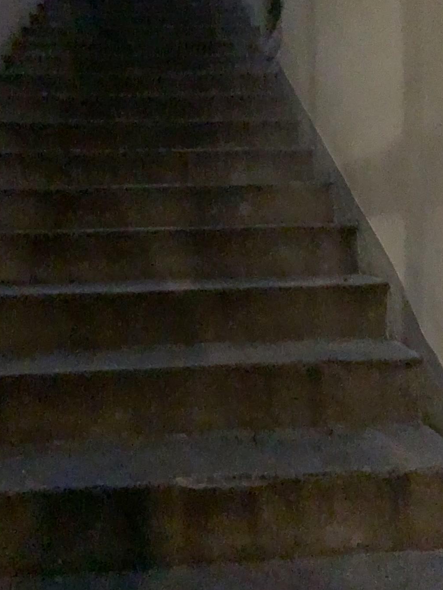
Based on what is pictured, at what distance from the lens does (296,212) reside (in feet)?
8.76

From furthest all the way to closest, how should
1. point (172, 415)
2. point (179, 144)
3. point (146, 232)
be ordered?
point (179, 144) > point (146, 232) > point (172, 415)

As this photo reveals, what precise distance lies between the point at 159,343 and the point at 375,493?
784mm

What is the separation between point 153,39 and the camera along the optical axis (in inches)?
184

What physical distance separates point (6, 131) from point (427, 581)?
2848mm

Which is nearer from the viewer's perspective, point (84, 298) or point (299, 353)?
point (299, 353)

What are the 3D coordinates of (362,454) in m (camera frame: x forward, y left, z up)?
(1.65, -0.33, -0.37)

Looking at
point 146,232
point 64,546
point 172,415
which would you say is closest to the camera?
point 64,546

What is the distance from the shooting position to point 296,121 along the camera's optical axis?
3.54m

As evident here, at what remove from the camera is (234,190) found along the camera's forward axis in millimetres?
2888

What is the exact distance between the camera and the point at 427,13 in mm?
1743

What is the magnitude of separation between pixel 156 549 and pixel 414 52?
1405 mm

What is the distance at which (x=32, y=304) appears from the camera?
2130mm

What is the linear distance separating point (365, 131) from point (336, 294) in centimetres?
60

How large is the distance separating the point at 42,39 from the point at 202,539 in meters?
4.04

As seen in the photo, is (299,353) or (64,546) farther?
(299,353)

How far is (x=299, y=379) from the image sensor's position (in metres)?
1.85

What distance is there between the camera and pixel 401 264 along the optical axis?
6.65ft

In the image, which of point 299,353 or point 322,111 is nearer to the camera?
point 299,353

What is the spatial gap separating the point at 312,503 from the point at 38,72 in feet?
11.2

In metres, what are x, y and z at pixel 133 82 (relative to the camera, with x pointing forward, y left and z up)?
(4.04, 0.52, 1.25)

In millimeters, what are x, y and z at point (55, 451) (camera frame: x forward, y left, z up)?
(1713, 401, -375)

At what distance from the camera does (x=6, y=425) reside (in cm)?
178
